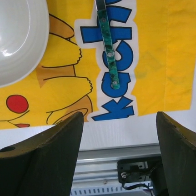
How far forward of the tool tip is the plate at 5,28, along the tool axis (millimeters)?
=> approximately 121 mm
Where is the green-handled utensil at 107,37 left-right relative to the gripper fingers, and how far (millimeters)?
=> left by 18 mm
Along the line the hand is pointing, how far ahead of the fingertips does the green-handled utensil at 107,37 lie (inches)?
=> approximately 4.8 in
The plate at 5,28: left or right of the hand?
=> left
